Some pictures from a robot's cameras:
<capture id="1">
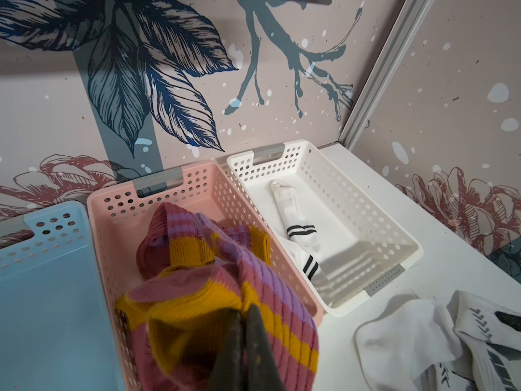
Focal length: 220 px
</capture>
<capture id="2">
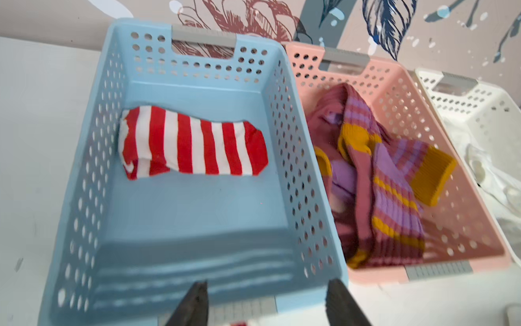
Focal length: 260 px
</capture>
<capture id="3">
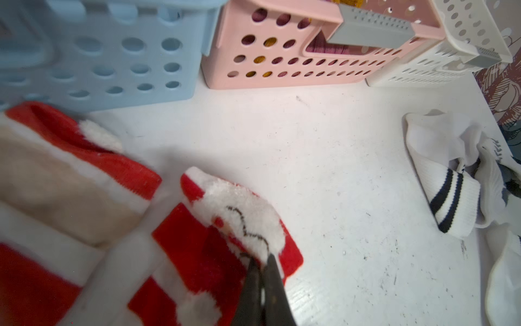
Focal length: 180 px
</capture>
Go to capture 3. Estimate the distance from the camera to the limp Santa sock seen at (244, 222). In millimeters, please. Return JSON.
{"answer_mm": 88}

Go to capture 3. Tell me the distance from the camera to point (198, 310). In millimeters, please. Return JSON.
{"answer_mm": 99}

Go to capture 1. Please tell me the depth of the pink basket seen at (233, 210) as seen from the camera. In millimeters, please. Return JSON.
{"answer_mm": 386}

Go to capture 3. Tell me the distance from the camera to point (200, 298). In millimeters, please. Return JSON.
{"answer_mm": 100}

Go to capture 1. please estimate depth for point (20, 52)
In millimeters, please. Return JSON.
{"answer_mm": 225}

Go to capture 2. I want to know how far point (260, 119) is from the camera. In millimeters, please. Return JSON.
{"answer_mm": 385}

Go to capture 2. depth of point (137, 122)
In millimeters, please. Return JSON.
{"answer_mm": 295}

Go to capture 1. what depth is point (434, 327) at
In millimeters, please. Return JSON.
{"answer_mm": 367}

